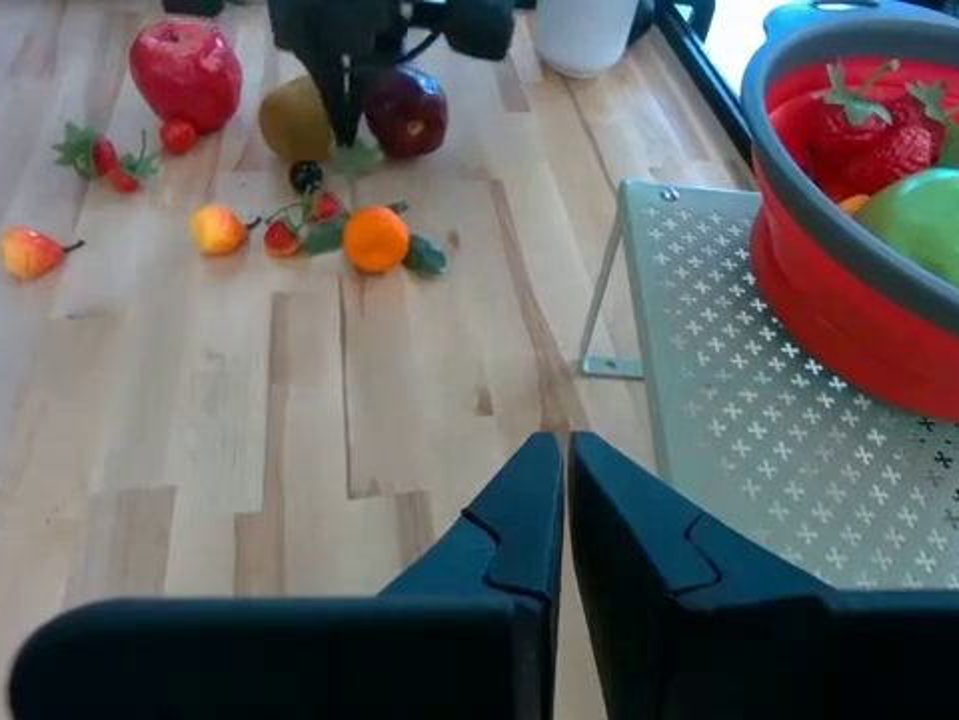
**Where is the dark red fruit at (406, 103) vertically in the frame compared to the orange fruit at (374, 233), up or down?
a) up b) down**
a)

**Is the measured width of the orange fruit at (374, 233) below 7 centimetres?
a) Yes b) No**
a)

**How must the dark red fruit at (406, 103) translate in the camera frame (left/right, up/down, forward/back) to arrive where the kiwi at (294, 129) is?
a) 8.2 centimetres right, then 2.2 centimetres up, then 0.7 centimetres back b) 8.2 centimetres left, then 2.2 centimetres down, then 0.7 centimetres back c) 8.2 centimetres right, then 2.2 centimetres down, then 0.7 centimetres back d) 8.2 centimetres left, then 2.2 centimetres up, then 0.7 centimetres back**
b)

